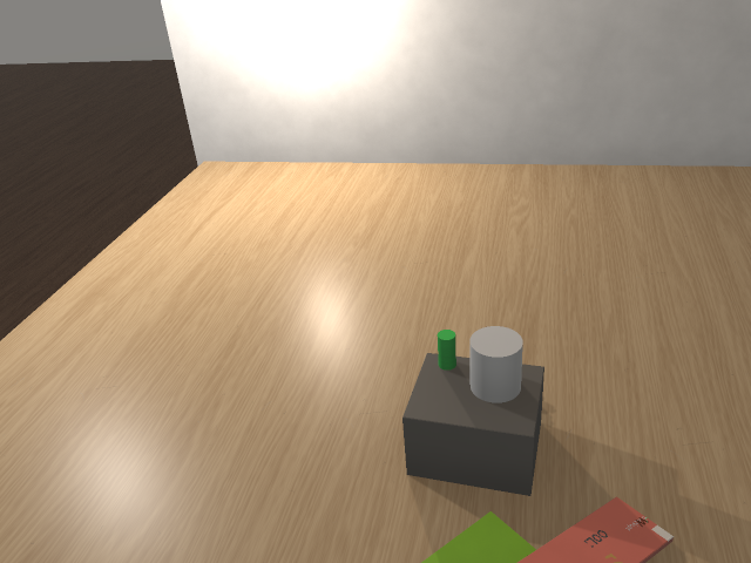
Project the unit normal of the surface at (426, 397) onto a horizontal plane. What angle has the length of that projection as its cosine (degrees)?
90°
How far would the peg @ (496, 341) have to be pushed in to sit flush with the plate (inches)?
1.5 inches
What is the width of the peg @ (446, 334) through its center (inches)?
0.5 inches
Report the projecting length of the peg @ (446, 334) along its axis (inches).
1.1 inches
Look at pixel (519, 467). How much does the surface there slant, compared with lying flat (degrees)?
90°
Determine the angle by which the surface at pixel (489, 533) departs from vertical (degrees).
90°
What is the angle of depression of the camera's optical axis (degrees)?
31°
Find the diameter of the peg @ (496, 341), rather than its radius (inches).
1.4 inches
